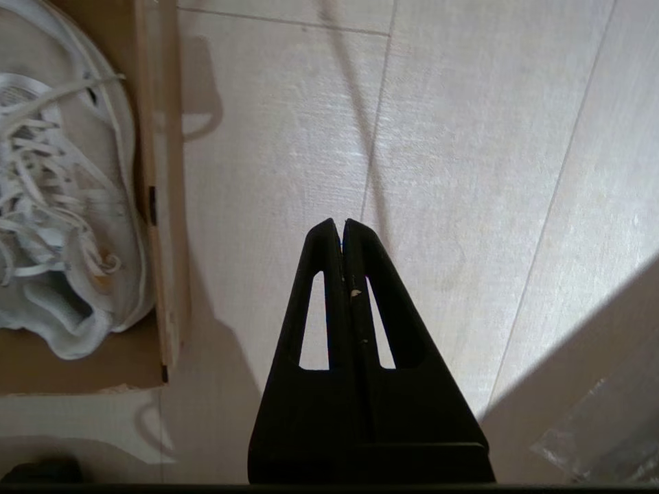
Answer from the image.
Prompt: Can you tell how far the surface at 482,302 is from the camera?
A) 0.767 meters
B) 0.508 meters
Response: B

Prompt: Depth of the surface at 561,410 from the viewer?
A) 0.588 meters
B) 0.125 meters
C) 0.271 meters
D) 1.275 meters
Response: A

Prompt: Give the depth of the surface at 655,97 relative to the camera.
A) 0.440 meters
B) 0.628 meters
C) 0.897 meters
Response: A

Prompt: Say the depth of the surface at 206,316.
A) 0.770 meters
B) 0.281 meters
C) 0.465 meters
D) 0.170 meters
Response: C

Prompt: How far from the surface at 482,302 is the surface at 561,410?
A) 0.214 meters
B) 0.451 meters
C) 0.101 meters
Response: A

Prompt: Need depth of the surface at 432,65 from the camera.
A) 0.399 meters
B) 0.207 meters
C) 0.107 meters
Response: A

